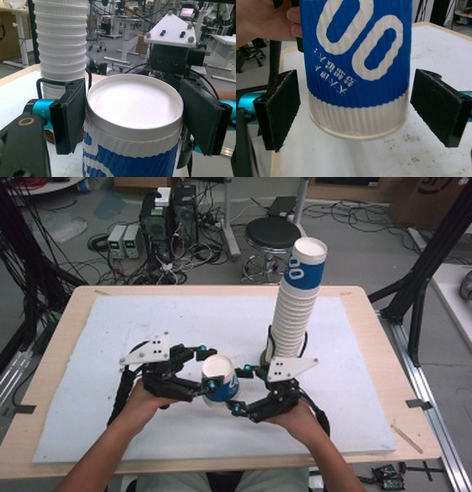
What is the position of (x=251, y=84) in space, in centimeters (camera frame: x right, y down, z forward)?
(-109.0, -4.3, 161.7)

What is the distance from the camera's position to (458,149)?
8.22 inches

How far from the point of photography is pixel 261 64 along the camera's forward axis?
1964 mm

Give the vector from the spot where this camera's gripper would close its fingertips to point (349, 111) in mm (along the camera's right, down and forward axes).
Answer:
(-4, 9, -9)

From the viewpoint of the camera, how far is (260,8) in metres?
0.182

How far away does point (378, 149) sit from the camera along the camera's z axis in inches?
8.36

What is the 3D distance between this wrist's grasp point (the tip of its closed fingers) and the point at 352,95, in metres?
0.013

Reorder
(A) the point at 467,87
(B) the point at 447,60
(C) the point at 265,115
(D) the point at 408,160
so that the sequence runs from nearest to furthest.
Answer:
(C) the point at 265,115 < (D) the point at 408,160 < (A) the point at 467,87 < (B) the point at 447,60

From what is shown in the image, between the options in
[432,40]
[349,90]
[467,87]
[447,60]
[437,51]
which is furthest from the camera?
[432,40]

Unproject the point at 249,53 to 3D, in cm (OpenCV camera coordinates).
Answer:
(-140.6, -47.3, 205.3)

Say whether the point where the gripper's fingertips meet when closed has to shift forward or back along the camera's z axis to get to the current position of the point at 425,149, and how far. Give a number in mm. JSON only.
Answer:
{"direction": "forward", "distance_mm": 97}

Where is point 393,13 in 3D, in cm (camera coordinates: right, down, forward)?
(1.8, -3.5, 7.5)

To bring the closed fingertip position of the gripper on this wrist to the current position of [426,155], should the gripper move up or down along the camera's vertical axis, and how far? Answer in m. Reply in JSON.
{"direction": "down", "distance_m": 0.077}

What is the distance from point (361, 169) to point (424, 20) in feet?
4.675

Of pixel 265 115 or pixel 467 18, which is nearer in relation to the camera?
pixel 265 115

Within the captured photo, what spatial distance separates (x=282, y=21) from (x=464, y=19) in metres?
3.102

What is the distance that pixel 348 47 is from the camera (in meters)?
0.079

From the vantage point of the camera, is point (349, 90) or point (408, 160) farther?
point (408, 160)

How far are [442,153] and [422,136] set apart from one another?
0.101ft

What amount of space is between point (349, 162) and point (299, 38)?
0.166 metres

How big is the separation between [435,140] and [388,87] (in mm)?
163

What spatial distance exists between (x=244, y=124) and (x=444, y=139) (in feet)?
0.300

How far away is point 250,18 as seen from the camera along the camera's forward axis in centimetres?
19.8

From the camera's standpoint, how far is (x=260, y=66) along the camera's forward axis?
1945mm

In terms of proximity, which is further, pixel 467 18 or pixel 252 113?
pixel 467 18

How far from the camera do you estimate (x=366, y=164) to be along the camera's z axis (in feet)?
0.650

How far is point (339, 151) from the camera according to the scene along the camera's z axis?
0.212 meters
